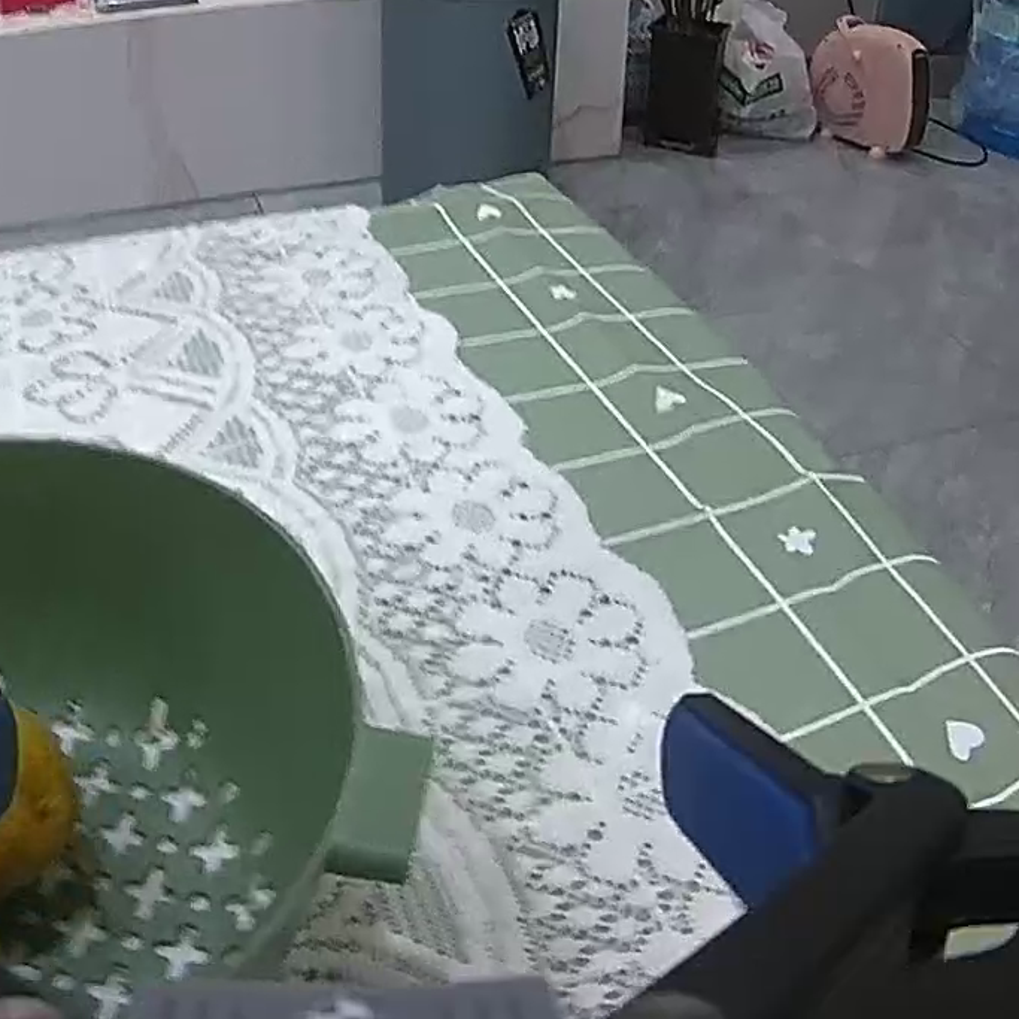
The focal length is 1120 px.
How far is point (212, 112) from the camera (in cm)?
159.2
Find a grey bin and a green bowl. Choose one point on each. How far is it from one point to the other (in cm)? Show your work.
Grey bin: pixel (472, 9), depth ≈ 136.6 cm
Green bowl: pixel (115, 582), depth ≈ 30.0 cm
Gap in the image plane ≈ 63.6 cm
Depth gap = 136.6 − 30.0 = 106.6 cm
Distance = √(gap in the image plane² + depth gap²) = √(63.6² + 106.6²) = 124.1 cm
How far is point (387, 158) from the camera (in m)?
1.591
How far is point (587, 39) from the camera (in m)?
1.644
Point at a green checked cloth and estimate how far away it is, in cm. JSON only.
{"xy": [819, 622], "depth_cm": 34.2}
